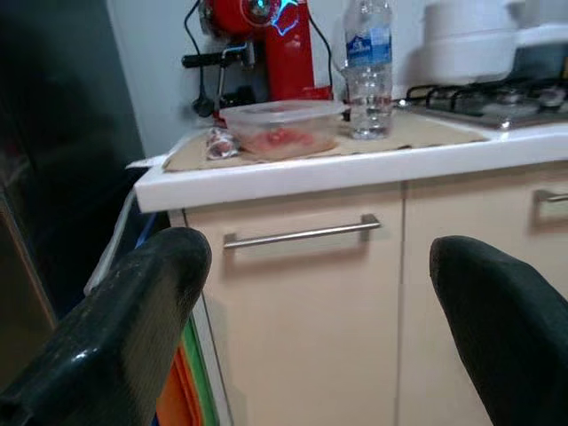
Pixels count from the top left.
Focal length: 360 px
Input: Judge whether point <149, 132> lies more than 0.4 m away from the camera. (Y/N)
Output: Y.
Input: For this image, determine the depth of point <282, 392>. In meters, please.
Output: 0.570 m.
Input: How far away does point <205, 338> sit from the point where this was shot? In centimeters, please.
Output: 51.0 cm.
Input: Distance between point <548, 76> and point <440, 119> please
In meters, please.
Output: 0.397 m.
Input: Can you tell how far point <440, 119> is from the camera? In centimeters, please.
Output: 64.7 cm.
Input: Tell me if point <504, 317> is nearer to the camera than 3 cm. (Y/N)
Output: N.
